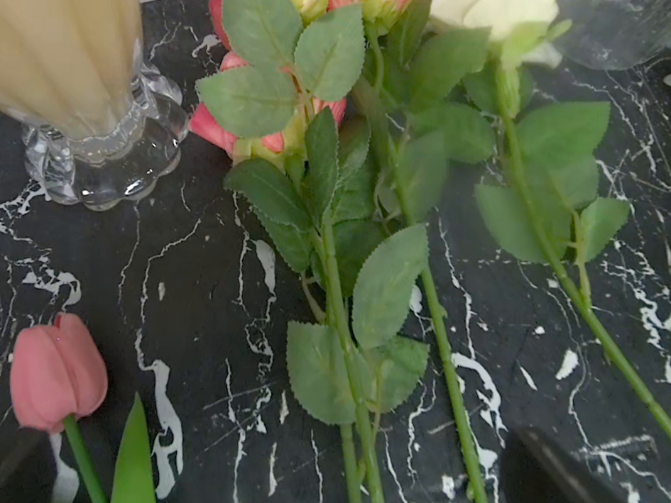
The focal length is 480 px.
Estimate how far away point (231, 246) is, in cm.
24.8
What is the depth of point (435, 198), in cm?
25.3
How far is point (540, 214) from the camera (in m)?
0.243
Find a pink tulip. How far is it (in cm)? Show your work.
Location: (55, 372)
Edges: (32, 326), (73, 416)
Apparent size = √((73 − 32)² + (416 − 326)²) = 99 px
True size ≈ 3.9 cm
Depth = focal length × true size ÷ apparent size = 480 × 3.9 ÷ 99 = 18.9 cm
